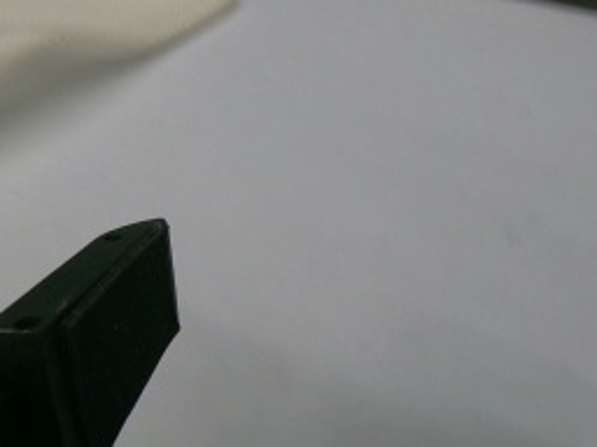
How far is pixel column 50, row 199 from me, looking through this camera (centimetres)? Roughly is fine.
The depth is 23 centimetres.
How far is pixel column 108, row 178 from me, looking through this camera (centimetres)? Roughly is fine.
The depth is 24 centimetres.
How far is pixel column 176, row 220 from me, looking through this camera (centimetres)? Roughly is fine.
The depth is 23 centimetres.
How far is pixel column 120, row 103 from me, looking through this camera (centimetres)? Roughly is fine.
The depth is 29 centimetres.
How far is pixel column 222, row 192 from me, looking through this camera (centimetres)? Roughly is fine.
The depth is 24 centimetres.
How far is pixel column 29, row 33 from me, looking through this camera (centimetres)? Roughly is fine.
The depth is 34 centimetres.
